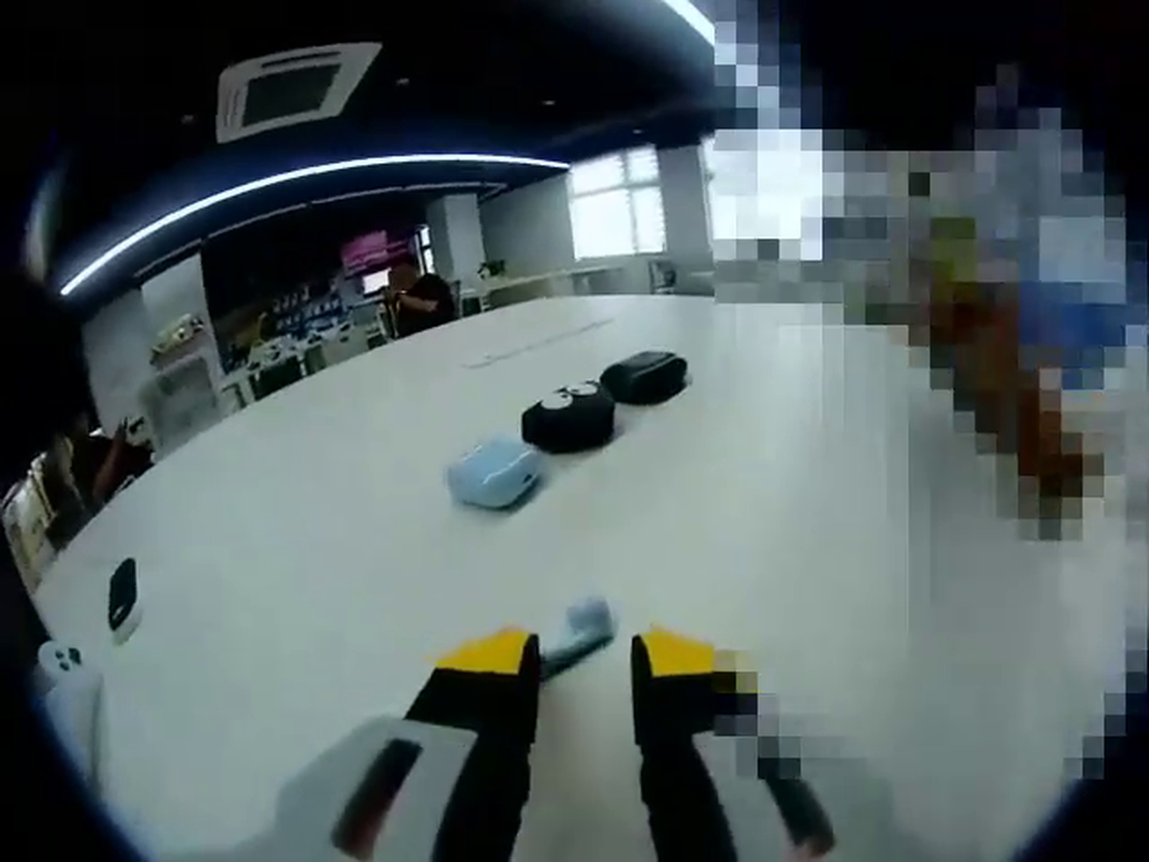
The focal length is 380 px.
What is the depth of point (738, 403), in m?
0.29
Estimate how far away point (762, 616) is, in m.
0.12
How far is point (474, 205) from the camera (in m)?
5.12
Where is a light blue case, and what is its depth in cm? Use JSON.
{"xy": [499, 467], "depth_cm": 20.3}
